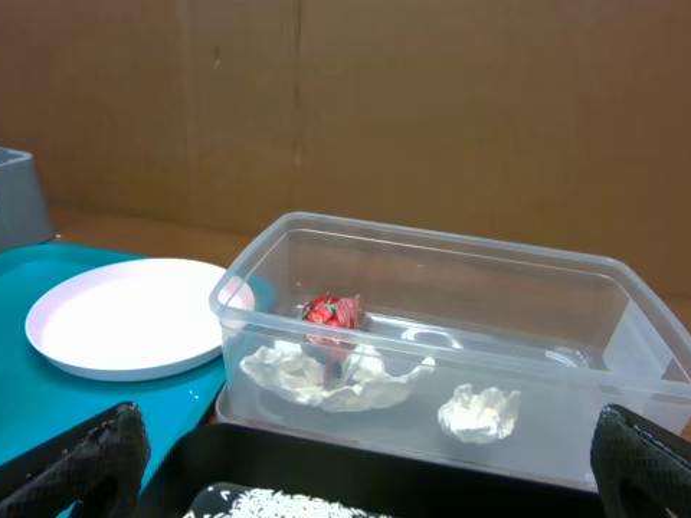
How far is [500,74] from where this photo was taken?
51.8cm

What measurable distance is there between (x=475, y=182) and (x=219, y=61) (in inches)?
13.66

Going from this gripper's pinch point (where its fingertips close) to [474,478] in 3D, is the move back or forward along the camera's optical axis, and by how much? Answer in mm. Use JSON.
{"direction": "forward", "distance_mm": 166}

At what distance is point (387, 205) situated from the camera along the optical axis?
1.999 feet

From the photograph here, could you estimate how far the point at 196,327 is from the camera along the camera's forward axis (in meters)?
0.43

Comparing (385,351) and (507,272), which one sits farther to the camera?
(507,272)

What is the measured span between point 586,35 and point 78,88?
0.62m

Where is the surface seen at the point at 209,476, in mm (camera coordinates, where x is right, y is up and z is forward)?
(-83, -134, 289)

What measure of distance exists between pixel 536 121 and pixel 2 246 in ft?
2.04

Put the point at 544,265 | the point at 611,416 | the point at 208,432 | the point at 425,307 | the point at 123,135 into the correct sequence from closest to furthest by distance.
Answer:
the point at 611,416 → the point at 208,432 → the point at 544,265 → the point at 425,307 → the point at 123,135

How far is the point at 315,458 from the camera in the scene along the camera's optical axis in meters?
0.28

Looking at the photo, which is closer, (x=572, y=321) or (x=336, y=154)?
(x=572, y=321)

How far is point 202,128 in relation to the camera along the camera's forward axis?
0.61 metres

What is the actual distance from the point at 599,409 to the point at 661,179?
0.39 meters

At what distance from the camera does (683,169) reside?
52.2 cm

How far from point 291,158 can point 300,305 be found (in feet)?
0.74

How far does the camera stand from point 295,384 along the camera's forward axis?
0.31 m

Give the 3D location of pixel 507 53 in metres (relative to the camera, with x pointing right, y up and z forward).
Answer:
(0.180, 0.228, 0.508)

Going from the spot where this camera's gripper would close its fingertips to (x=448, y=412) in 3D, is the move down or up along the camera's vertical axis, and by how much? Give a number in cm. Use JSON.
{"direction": "down", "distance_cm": 6.3}

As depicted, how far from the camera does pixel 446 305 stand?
0.46 meters

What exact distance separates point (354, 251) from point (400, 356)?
180mm

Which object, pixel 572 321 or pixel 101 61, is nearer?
pixel 572 321

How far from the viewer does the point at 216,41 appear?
1.842 ft

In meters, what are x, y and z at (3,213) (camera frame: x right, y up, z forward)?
(-0.379, 0.050, 0.532)

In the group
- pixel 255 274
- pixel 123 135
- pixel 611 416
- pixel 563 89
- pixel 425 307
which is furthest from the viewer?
pixel 123 135

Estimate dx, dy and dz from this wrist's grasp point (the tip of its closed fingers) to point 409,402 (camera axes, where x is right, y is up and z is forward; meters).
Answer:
(0.037, -0.058, 0.204)

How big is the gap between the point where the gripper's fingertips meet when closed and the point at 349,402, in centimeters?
22.1
